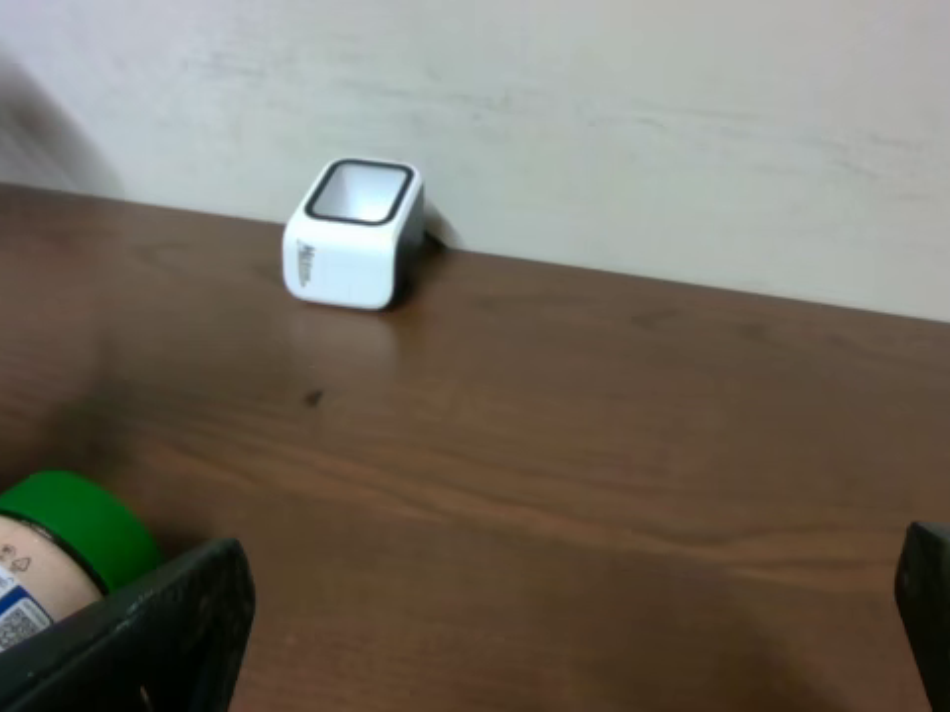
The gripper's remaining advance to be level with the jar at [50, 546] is 9.5 cm.
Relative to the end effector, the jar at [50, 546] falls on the left.
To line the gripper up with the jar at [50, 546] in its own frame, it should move 17.3 cm left and 7.7 cm down.
